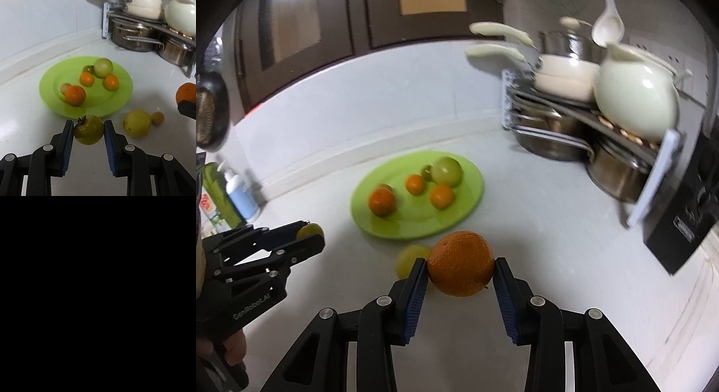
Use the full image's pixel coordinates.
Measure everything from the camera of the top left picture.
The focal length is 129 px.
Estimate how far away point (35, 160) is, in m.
0.063
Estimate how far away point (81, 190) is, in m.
0.151
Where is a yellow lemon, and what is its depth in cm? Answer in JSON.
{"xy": [137, 123], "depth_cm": 19.3}
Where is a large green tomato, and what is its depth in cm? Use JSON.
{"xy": [103, 67], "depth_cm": 30.9}
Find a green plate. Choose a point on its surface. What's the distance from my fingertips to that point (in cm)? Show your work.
Where the fingertips would meet: at (88, 124), depth: about 13.1 cm
Green plate: at (52, 82), depth: about 31.0 cm
Forward = object depth - fingertip depth = 31.0 - 13.1 = 17.9 cm
Right of the fingertips: about -8.9 cm
Down from the fingertips: about -5.4 cm
Straight-line distance = sqrt(forward^2 + right^2 + down^2) = sqrt(17.9^2 + (-8.9)^2 + (-5.4)^2) = 20.7 cm
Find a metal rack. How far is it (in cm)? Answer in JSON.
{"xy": [153, 19], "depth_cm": 37.4}
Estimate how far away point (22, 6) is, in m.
0.268
